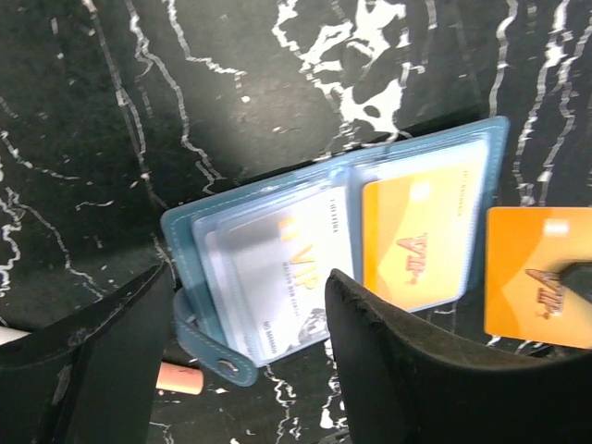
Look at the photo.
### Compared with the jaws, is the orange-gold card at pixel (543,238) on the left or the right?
right

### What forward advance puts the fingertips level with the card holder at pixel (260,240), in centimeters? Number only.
2.2

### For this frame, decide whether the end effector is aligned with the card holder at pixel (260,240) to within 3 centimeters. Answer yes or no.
yes

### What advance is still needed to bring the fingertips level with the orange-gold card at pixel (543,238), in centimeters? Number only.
2.9

